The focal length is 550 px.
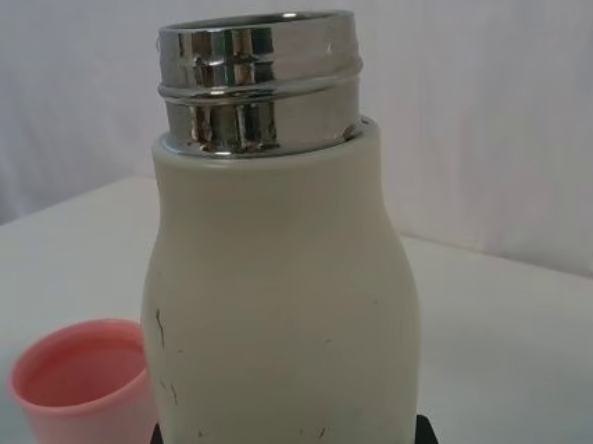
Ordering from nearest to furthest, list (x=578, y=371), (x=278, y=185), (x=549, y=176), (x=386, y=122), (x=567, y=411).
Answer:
(x=278, y=185) → (x=567, y=411) → (x=578, y=371) → (x=549, y=176) → (x=386, y=122)

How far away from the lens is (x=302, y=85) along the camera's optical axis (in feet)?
0.337

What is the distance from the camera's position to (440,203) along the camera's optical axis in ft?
1.646

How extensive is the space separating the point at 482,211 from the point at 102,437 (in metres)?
0.368

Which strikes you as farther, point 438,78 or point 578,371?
point 438,78

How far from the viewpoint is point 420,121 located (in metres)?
0.482

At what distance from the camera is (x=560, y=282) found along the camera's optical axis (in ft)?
1.477

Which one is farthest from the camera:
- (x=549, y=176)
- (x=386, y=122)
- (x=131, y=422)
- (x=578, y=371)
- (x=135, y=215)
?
(x=135, y=215)

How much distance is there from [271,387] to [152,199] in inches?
23.92

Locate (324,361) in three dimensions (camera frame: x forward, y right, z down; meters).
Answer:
(0.112, 0.006, 0.029)

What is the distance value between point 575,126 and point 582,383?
0.610 ft

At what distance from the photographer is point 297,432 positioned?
116mm

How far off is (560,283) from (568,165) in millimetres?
96

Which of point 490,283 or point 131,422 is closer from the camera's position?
point 131,422

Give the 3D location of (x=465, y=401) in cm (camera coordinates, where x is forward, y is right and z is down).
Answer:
(32.8, 10.2, 10.9)

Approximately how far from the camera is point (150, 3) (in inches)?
23.77

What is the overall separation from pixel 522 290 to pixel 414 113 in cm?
17.3

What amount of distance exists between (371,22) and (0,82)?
64.0cm

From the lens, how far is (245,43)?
100 millimetres

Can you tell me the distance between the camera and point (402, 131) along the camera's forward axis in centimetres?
49.7

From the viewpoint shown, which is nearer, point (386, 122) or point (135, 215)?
point (386, 122)

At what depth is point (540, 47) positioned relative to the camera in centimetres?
40.5

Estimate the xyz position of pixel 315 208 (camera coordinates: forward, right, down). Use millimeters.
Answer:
(107, 4, -2)
